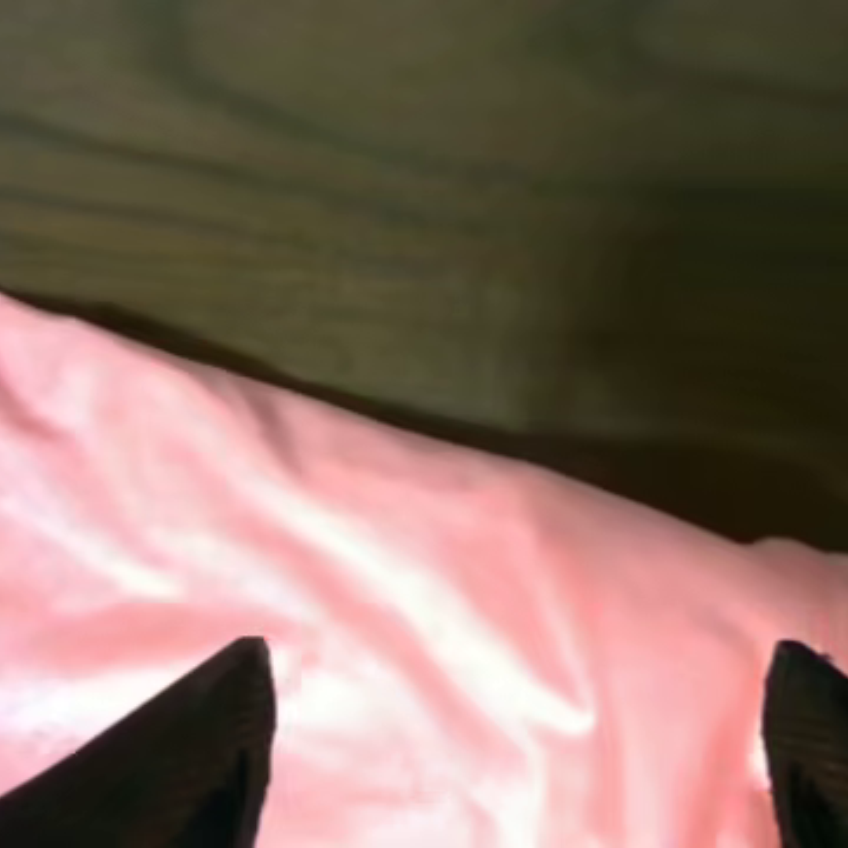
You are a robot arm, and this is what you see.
> Is the pink cloth at pixel (74, 507) less than 23 centimeters from the gripper's fingertips? Yes or no?
yes
